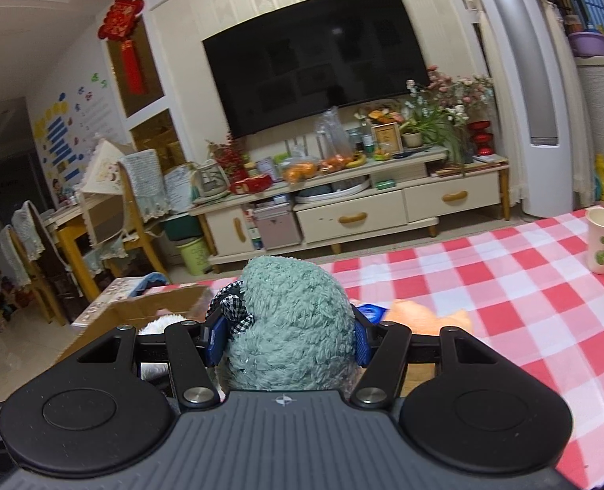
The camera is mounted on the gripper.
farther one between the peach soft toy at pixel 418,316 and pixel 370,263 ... pixel 370,263
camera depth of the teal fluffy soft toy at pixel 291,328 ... 3.7 in
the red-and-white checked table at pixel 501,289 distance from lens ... 11.9 in
